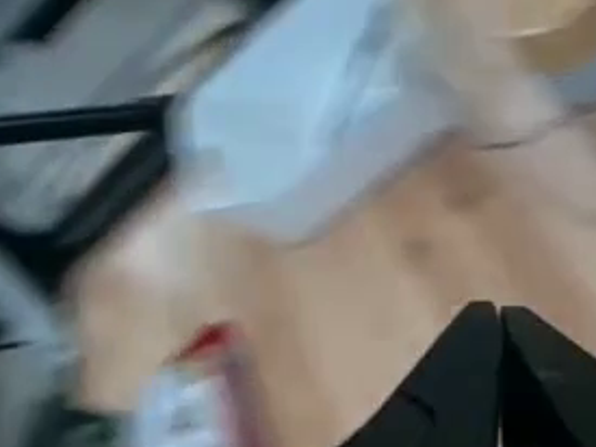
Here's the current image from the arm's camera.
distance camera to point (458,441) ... 6.2 centimetres
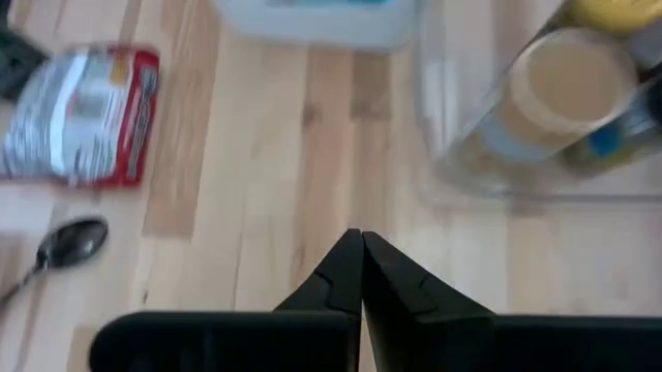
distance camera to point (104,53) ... 29.9 centimetres
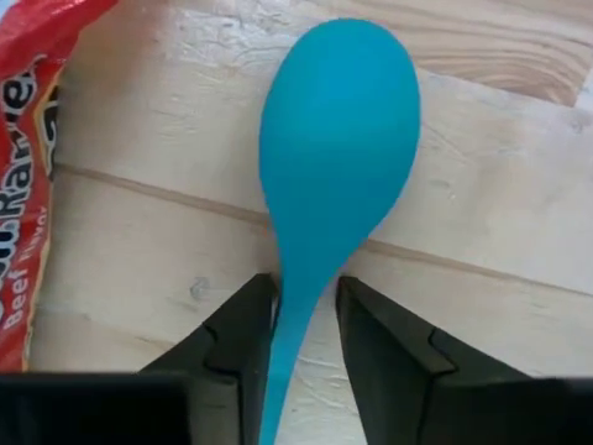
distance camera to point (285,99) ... 9.4 centimetres
